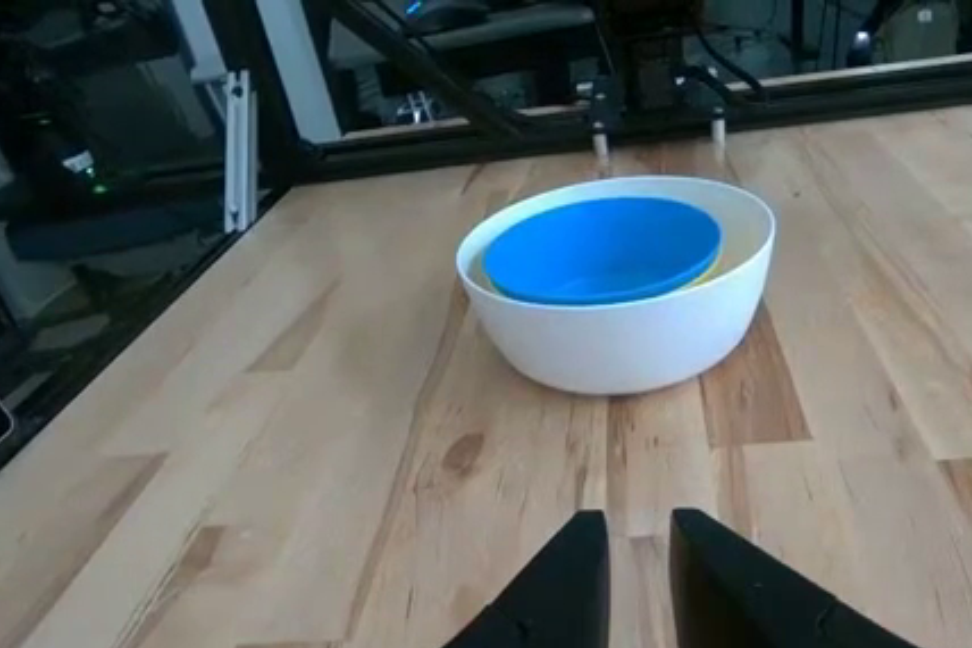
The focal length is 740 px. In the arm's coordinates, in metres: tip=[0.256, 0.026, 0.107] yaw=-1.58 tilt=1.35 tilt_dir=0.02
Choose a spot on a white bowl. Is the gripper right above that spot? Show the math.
White bowl: at (625, 349)
Where the gripper would land: below the image
Gap right in the image ~ 0.001 m
Gap up in the image ~ 0.204 m
Image right, in the arm's axes = (cos(yaw), sin(yaw)) = (cos(-1.58), sin(-1.58)) = (-0.009, -1.000)
Image up, in the arm's axes = (-sin(yaw), cos(yaw)) = (1.000, -0.009)
Move = gap right * image right + gap up * image up = 0.001 * (-0.009, -1.000) + 0.204 * (1.000, -0.009) = (0.204, -0.003) m
Goal = tip + move = (0.256, 0.026) + (0.204, -0.003) = (0.460, 0.023) m
Distance to move = sqrt(0.204**2 + (-0.003)**2) = 0.204 m
Lined up (within 0.02 m)? 0.204 >= 0.02, so no
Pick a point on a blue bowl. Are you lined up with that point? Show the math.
Blue bowl: at (605, 251)
Where the gripper would land: below the image
Gap right in the image ~ -0.004 m
Gap up in the image ~ 0.318 m
Image right, in the arm's axes = (cos(yaw), sin(yaw)) = (cos(-1.58), sin(-1.58)) = (-0.009, -1.000)
Image up, in the arm's axes = (-sin(yaw), cos(yaw)) = (1.000, -0.009)
Move = gap right * image right + gap up * image up = -0.004 * (-0.009, -1.000) + 0.318 * (1.000, -0.009) = (0.318, 0.001) m
Goal = tip + move = (0.256, 0.026) + (0.318, 0.001) = (0.574, 0.027) m
Distance to move = sqrt(0.318**2 + 0.001**2) = 0.318 m
Lined up (within 0.02 m)? 0.318 >= 0.02, so no
